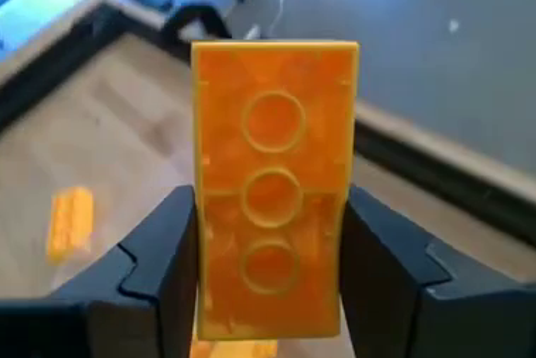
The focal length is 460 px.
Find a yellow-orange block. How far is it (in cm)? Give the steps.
Location: (273, 188)
Edge pixels: (275, 41), (275, 338)
Size in the image = 338 - 41 = 297 px
Actual size ≈ 6.2 cm
Distance = focal length * actual size / size in the image = 460 * 6.2 / 297 = 9.6 cm
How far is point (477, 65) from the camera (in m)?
1.486
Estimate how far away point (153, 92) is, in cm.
50.3
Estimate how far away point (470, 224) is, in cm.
28.4
